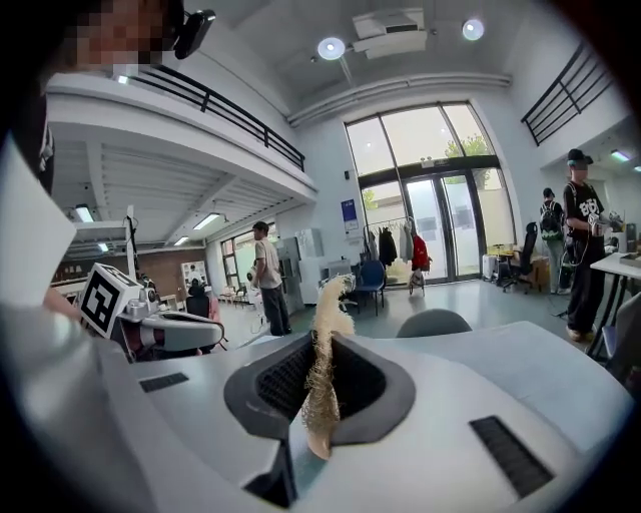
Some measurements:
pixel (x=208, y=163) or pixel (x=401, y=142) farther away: Pixel (x=401, y=142)
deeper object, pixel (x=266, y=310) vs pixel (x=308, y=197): Pixel (x=308, y=197)
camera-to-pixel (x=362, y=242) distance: 3.24 meters
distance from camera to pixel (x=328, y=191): 3.44 meters
